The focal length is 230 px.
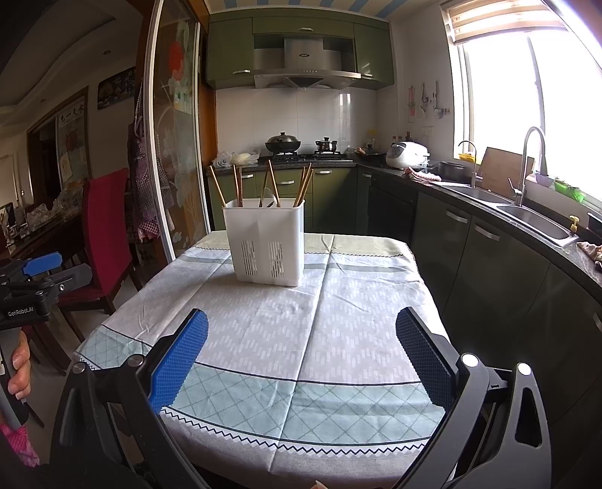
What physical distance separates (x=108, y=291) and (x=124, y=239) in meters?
0.351

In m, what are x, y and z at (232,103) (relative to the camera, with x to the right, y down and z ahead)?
(-0.680, -1.481, 1.962)

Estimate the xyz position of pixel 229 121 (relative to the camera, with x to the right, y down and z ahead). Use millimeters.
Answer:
(-708, -1296, 2044)

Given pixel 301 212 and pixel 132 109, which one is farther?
pixel 132 109

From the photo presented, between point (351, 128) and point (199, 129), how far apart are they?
1.553 m

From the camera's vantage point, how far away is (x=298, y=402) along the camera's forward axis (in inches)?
9.08

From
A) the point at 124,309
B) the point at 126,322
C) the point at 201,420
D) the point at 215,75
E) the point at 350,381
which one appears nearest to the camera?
the point at 201,420

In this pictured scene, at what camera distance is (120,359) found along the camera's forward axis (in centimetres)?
25.7

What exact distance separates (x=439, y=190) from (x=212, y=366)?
110.0 centimetres

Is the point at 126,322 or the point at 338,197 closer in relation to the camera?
the point at 126,322

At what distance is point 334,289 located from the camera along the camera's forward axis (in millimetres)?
433

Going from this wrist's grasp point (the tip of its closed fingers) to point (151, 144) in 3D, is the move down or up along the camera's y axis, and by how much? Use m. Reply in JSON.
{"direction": "up", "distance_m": 0.501}

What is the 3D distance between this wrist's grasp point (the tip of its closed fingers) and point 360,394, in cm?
19.0

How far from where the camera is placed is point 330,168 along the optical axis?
6.096 feet

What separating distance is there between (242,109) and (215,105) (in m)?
0.294

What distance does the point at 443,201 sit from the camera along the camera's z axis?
0.902m

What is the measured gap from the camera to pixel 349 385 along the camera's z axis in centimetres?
24.7

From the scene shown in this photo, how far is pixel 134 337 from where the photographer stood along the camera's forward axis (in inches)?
12.07

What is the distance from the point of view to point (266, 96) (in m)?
1.985

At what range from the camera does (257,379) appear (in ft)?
0.857

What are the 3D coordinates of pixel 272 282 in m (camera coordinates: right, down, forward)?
(-0.053, 0.067, 0.451)

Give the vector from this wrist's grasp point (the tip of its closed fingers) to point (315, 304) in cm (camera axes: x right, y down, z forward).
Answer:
(2.8, 6.1, 26.9)

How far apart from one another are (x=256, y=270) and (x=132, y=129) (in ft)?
4.184

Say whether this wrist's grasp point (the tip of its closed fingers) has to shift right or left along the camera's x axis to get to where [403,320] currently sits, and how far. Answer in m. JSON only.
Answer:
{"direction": "right", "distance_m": 0.050}

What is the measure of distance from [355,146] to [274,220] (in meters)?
2.300

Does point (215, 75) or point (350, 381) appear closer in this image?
point (350, 381)

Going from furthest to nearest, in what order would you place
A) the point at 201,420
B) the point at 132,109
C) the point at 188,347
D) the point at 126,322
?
the point at 132,109 > the point at 126,322 > the point at 201,420 > the point at 188,347
